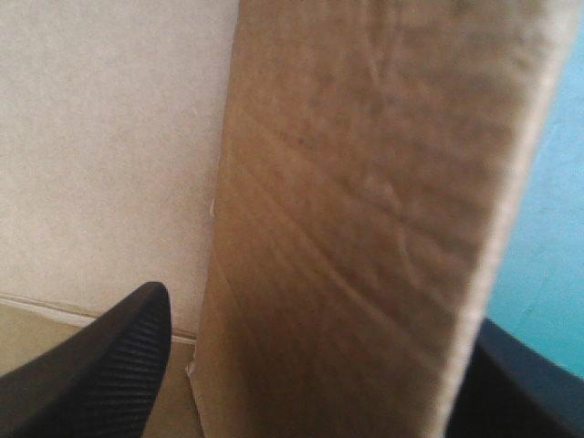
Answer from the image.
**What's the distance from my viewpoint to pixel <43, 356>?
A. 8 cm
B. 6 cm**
A

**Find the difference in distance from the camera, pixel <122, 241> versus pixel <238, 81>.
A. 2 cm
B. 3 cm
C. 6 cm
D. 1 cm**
B

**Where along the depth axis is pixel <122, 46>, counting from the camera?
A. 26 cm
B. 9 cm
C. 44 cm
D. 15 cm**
D

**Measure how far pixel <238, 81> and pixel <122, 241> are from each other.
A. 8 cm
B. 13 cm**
A

